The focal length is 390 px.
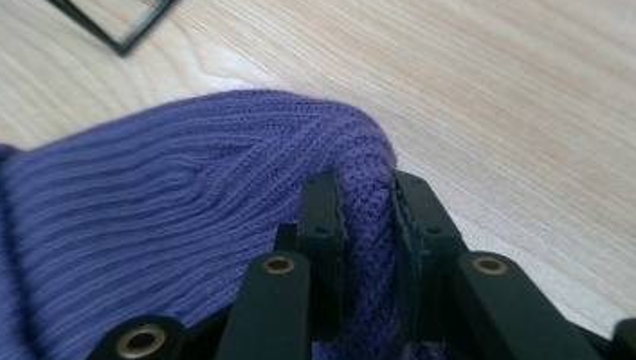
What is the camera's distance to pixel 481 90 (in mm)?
150

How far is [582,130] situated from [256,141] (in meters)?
0.120

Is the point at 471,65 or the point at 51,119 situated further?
the point at 51,119

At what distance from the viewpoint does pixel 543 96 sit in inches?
5.71

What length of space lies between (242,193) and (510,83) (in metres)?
0.110

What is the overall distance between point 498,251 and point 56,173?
176mm

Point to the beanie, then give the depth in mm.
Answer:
[172,206], 151 mm

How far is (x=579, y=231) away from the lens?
0.130m

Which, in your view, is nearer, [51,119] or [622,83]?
[622,83]

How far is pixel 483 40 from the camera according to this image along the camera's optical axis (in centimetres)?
15.6

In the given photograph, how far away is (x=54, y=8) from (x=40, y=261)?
133mm

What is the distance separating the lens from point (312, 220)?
8.2 cm

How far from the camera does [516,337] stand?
5.2cm

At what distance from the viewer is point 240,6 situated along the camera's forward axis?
183 mm

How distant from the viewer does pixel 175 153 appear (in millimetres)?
156

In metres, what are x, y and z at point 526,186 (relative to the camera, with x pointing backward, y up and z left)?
(-0.137, -0.002, -0.074)

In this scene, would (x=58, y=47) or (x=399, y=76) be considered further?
(x=58, y=47)

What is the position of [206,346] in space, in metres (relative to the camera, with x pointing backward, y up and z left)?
(-0.066, -0.028, 0.018)
